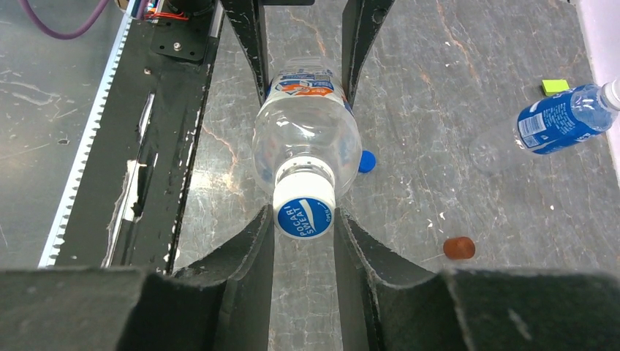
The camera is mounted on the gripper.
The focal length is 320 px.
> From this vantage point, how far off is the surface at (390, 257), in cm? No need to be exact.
It's roughly 9 cm from the lens.
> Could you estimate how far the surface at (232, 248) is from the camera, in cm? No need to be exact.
I'd estimate 9 cm.
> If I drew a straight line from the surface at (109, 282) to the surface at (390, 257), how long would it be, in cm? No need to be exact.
Close to 7 cm.
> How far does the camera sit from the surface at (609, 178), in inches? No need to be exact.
Close to 21 in.
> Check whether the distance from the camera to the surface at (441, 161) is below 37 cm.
no
